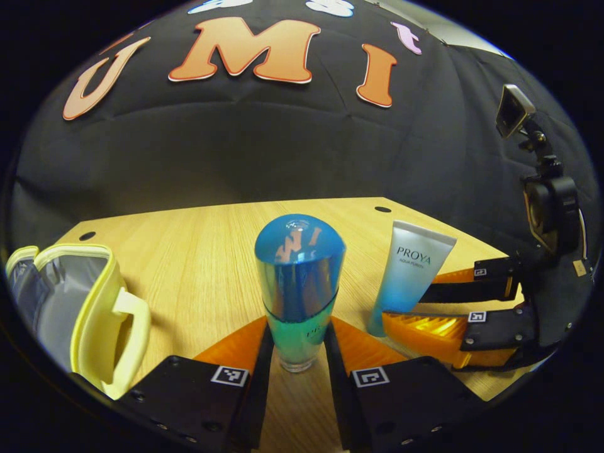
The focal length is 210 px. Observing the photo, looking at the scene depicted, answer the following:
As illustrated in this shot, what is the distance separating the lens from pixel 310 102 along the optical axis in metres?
0.46

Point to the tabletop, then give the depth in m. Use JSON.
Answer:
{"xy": [194, 264], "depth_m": 0.277}

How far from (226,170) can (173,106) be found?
26.2cm

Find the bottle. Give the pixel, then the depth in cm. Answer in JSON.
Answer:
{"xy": [299, 286], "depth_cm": 7.2}

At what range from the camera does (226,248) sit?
0.33 metres

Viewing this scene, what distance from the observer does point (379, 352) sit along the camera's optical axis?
0.08 meters

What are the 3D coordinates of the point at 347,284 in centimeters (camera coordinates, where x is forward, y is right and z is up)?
(26.4, 6.3, -9.2)

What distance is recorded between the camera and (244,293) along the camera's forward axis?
0.765 ft

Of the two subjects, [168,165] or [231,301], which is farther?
[168,165]

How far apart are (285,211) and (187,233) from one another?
0.859ft

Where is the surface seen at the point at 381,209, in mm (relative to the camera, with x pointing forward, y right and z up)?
(629, 264, 66)

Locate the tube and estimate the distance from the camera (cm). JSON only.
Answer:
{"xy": [409, 270], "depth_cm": 14.7}

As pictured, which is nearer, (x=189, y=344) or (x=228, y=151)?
(x=189, y=344)

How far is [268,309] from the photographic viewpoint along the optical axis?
3.40 inches

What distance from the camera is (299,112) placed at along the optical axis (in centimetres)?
47.6

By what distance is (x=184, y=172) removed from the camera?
448 millimetres

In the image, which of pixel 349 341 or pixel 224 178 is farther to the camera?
pixel 224 178

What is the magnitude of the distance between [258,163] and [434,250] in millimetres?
502

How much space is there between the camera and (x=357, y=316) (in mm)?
207

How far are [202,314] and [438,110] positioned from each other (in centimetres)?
113.1
